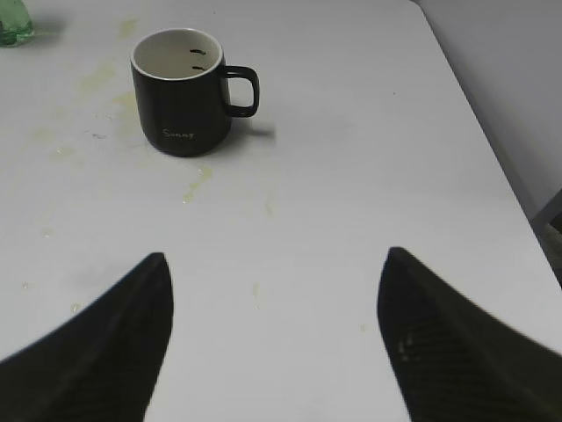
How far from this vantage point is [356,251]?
14.35 inches

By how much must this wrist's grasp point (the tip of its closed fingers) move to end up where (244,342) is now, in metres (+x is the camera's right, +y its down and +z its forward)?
(-0.027, 0.081, 0.192)

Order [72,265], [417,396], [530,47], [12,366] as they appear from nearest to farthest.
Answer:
[12,366] < [417,396] < [72,265] < [530,47]

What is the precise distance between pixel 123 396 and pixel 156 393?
0.230m

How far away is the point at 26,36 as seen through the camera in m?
0.518

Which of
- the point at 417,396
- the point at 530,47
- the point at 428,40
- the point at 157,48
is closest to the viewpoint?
the point at 417,396

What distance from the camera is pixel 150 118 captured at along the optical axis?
1.270 feet

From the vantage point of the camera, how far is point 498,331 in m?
0.080

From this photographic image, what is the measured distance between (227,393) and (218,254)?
10.7cm

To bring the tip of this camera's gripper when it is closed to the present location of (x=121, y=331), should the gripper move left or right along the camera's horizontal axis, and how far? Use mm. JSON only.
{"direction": "left", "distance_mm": 30}

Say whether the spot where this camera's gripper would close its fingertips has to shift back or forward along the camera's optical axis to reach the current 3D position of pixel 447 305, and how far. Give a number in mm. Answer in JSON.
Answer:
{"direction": "back", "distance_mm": 32}

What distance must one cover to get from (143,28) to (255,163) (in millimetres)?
268

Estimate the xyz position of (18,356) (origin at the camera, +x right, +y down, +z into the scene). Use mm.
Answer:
(-44, 27, 72)

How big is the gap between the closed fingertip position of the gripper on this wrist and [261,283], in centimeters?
22.5

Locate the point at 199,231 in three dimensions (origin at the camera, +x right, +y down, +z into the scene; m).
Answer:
(-0.071, 0.031, 0.367)

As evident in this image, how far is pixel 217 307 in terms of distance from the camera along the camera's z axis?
12.90 inches

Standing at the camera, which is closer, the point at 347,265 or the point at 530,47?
the point at 347,265

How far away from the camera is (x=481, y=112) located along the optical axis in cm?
51.7

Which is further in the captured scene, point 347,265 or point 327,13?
point 327,13

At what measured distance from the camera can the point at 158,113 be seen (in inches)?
14.88

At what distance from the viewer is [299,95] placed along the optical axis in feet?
1.591

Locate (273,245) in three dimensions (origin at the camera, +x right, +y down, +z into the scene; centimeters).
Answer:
(-0.8, 4.3, 36.3)

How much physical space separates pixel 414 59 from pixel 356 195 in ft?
0.777

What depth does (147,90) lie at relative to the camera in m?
0.365

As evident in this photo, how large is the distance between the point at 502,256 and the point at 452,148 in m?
0.126

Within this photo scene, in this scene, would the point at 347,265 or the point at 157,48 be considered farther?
the point at 157,48

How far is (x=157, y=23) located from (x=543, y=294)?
523mm
